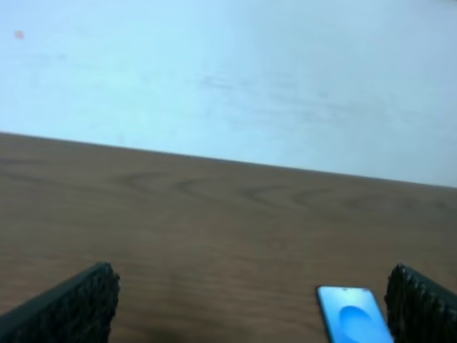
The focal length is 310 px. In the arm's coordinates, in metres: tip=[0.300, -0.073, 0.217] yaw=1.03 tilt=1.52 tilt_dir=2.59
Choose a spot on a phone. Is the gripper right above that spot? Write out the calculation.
Phone: pixel (355, 324)
Spot straight below the gripper: below the picture
Error right in the picture ≈ 0.169 m
Error up in the picture ≈ 0.154 m
Picture right, in the arm's axes = (cos(yaw), sin(yaw)) = (cos(1.03), sin(1.03)) = (0.515, 0.857)
Picture up, in the arm's axes = (-sin(yaw), cos(yaw)) = (-0.857, 0.515)
Move = error right · picture right + error up · picture up = 0.169 · (0.515, 0.857) + 0.154 · (-0.857, 0.515) = (-0.045, 0.224) m
New position = tip + move = (0.300, -0.073) + (-0.045, 0.224) = (0.255, 0.151) m
Length of the move = √((-0.045)² + 0.224²) = 0.228 m
Lined up (within 0.02 m)? 0.228 ≥ 0.02, so no
